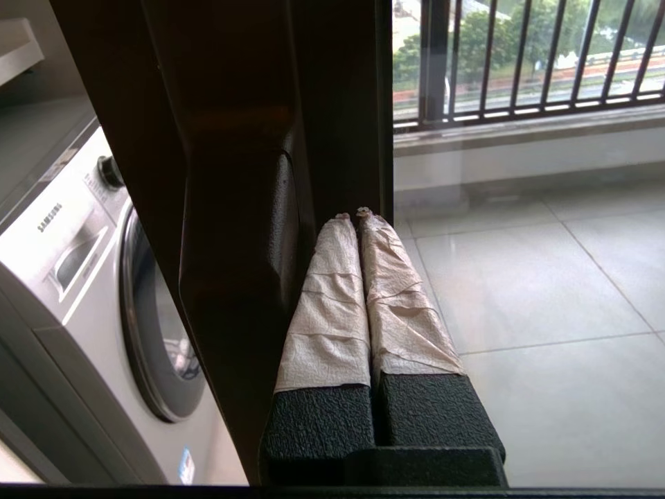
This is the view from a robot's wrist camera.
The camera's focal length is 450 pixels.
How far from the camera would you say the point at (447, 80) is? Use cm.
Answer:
187.8 centimeters
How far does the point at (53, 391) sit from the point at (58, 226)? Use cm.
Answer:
24.8 centimeters
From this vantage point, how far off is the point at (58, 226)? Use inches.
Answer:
22.7 inches
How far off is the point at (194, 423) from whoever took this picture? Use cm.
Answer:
96.2 centimeters
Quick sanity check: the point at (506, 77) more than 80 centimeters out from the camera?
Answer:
yes
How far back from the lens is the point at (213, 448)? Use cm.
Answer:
108.1 centimeters
